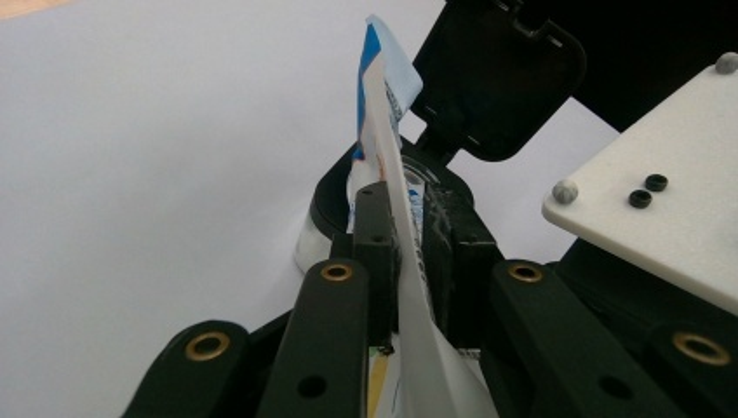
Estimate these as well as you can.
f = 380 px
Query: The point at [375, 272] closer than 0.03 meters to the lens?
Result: no
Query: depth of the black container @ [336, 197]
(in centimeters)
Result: Looks like 18.3 centimeters.
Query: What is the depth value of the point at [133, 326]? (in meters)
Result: About 0.201 meters from the camera.
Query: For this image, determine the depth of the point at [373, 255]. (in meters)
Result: The point at [373, 255] sits about 0.081 meters away.
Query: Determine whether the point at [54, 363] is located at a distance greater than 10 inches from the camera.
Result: no
